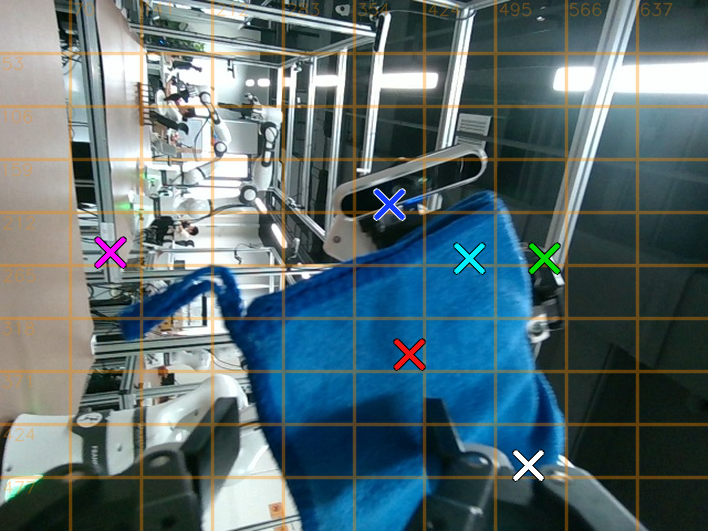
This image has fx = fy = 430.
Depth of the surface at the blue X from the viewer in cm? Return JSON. {"estimate_cm": 34.5}
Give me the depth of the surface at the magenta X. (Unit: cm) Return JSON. {"estimate_cm": 178.8}
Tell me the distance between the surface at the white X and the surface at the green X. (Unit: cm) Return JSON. {"estimate_cm": 13.8}
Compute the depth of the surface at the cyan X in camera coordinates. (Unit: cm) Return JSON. {"estimate_cm": 16.3}
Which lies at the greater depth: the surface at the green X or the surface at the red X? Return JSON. {"estimate": "surface at the green X"}
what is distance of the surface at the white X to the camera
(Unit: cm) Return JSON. {"estimate_cm": 17.5}
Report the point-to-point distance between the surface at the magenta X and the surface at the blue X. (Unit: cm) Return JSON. {"estimate_cm": 179.3}
